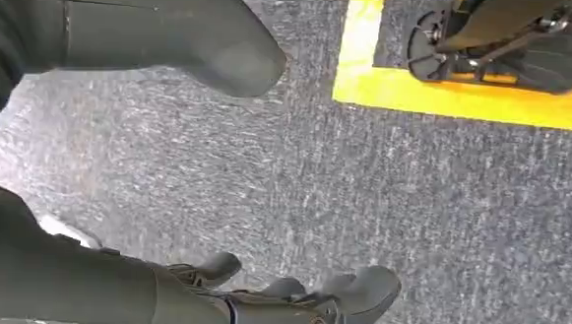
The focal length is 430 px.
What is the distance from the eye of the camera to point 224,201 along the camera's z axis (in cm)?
84.0

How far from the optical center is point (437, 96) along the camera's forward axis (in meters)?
0.619

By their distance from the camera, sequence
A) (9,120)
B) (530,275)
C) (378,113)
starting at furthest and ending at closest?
(9,120)
(378,113)
(530,275)

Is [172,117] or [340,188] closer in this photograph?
[340,188]

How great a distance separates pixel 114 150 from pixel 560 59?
36.90 inches

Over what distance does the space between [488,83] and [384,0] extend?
0.215 m

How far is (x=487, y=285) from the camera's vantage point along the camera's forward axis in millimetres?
565

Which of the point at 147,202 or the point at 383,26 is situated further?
the point at 147,202

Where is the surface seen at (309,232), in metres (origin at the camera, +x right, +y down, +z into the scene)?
(0.040, 0.122, 0.727)

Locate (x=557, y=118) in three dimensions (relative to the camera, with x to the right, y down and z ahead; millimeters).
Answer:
(340, -54, 532)

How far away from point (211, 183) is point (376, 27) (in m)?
0.432

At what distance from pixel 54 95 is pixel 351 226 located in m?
1.002

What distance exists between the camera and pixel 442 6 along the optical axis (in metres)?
0.619

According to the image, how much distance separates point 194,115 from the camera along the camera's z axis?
90.3 cm

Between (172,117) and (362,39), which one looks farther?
(172,117)

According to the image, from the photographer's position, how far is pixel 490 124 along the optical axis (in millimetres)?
576

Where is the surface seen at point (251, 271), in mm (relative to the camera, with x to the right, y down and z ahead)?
(-65, 205, 791)

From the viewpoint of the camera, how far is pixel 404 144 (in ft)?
2.109

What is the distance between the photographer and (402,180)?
2.102 ft

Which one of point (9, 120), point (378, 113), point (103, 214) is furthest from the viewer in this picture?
point (9, 120)

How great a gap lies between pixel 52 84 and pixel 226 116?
70.9 centimetres

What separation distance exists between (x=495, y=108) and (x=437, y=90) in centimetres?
8.4

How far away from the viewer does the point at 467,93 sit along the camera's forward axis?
0.595m
